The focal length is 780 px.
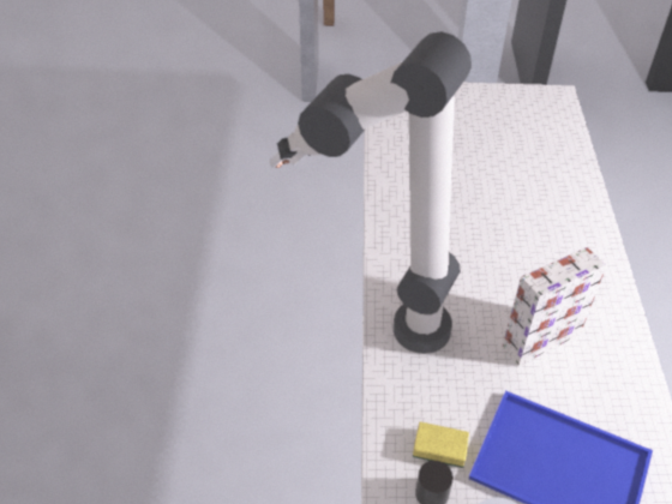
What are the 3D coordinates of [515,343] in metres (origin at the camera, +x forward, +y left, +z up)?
(1.470, -0.340, -0.174)

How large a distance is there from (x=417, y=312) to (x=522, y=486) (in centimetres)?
35.3

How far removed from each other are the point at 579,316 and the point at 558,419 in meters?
0.202

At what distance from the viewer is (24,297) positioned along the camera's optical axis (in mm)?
2769

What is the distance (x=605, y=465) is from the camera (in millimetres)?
1346

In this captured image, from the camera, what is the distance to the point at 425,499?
1.278m

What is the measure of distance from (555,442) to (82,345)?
5.750ft

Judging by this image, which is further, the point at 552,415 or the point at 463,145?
the point at 463,145

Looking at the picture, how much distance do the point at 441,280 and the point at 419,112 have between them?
0.371m

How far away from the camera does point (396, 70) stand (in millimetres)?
1099

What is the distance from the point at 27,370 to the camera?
2.561 m

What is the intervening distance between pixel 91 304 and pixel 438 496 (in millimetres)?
1810

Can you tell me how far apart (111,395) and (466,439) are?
147.9 cm

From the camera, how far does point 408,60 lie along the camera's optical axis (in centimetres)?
109.2

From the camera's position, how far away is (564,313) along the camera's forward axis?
4.706 feet

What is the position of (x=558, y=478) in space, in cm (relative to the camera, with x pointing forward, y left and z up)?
(132.9, -38.2, -38.8)

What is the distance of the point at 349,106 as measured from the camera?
1.137 metres

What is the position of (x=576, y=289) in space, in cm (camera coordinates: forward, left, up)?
(139.2, -43.3, -6.8)

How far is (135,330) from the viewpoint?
8.760ft
